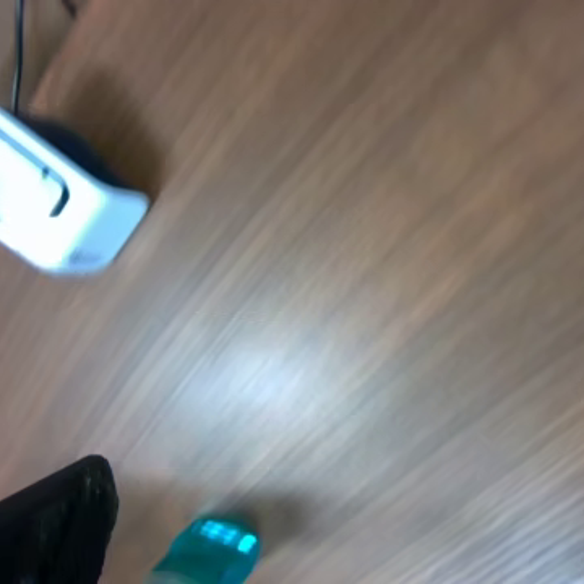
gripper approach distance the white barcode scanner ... 0.317 metres
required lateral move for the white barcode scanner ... left
